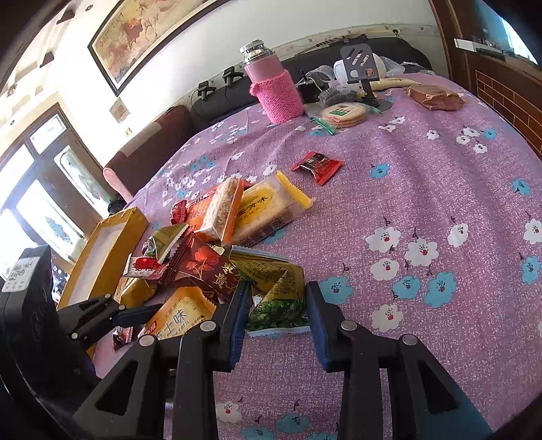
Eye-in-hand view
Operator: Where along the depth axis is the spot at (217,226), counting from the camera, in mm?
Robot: 177 mm
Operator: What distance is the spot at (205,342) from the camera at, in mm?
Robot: 69 mm
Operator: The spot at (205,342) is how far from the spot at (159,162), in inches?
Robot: 66.6 in
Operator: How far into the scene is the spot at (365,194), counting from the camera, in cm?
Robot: 18.0 cm
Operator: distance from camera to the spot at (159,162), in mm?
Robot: 1379 mm
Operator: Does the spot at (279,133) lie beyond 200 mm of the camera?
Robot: yes
